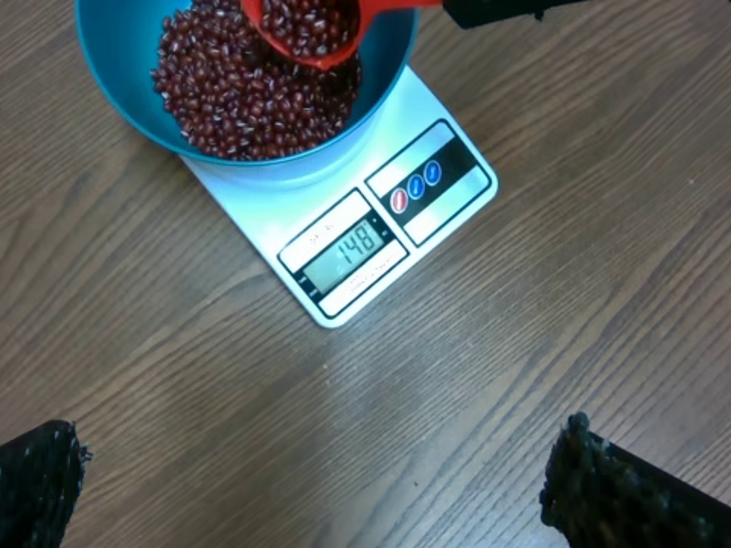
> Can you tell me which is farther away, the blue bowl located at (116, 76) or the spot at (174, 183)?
The spot at (174, 183)
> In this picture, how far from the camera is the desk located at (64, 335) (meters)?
0.307 m
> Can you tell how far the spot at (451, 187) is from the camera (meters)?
0.328 m
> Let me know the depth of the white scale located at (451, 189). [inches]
12.9 in
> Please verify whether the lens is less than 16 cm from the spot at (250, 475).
No
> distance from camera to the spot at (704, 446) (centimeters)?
35.2 cm
